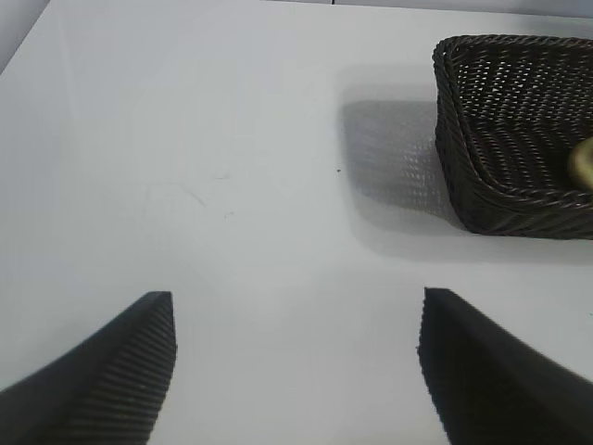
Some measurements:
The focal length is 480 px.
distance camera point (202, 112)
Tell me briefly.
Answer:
From where the picture was taken, point (202, 112) is about 51.1 centimeters away.
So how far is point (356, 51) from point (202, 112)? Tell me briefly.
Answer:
Straight-line distance, point (356, 51) to point (202, 112): 21.8 centimeters.
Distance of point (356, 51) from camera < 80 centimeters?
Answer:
Yes
